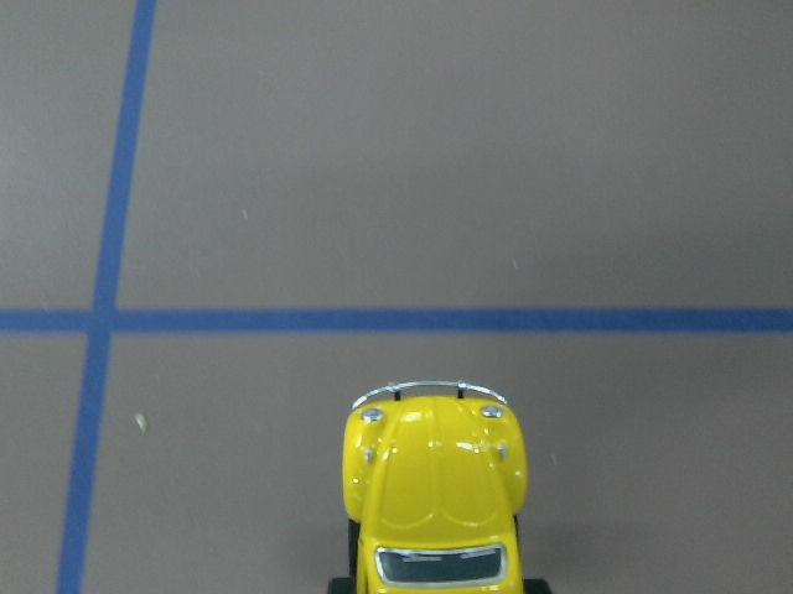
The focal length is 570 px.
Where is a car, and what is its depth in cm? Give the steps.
Position in the image: (434, 460)
Edge pixels: (343, 487), (525, 487)
Size in the image = 525 - 343 = 182 px
Actual size ≈ 4.5 cm
Distance from the camera = focal length · actual size / size in the image = 570 · 4.5 / 182 = 14.1 cm
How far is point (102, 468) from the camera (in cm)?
22.4
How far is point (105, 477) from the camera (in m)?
0.223
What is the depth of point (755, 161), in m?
0.250
